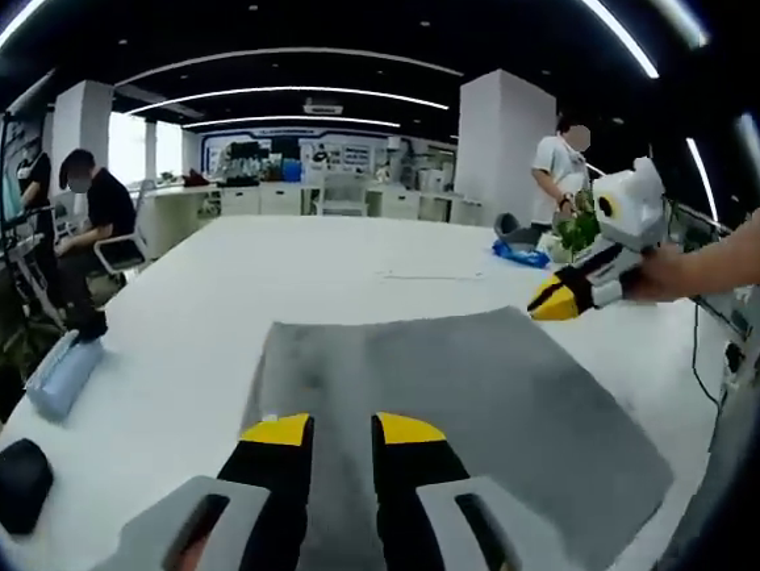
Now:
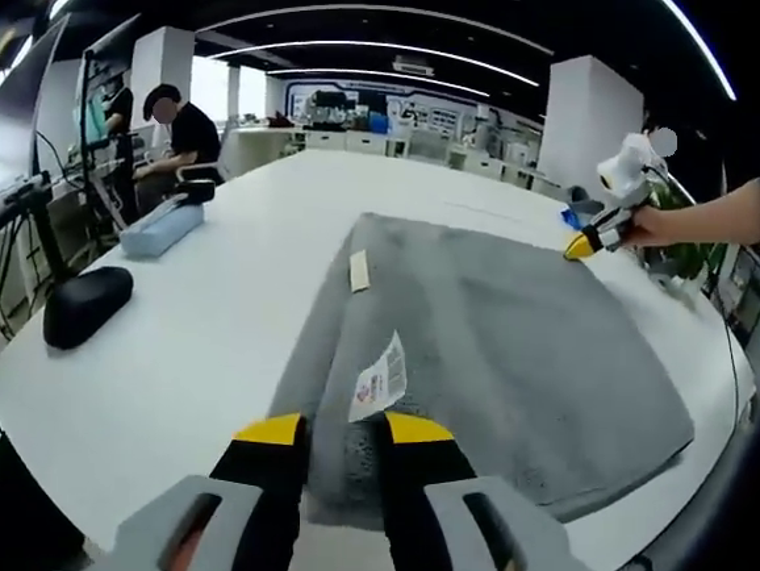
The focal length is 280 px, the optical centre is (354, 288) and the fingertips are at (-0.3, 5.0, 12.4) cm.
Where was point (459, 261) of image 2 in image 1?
[389, 371]
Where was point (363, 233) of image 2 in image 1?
[275, 364]
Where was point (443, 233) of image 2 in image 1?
[369, 338]
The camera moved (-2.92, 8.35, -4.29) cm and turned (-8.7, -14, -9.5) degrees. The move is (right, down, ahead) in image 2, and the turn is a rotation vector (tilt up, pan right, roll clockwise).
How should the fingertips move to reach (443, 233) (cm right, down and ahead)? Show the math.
In image 1: (369, 338)
Lens distortion: small
Without the rotation = (369, 338) rotated by (8.7, 14, 9.5) degrees = (434, 304)
Shift in y = 304 - 233 = 71 px
Pixels from centre = 304 - 288 = 16 px
Depth = (focal length * move down - pixels from centre * move ahead) / shift = (280 * 8.35 - 16 * (-4.29)) / 71 = (2338 - (-68.64)) / 71 = 2406.64 / 71 = 33.9 cm
Right of the camera ~ 11.4 cm
Down from the camera ~ -7.0 cm
Offset = (right, down, depth) - fingertips = (11.4, -7.0, 33.9) - (-0.3, 5.0, 12.4) = (11.7, -12.0, 21.5) cm
Between the fingers? no
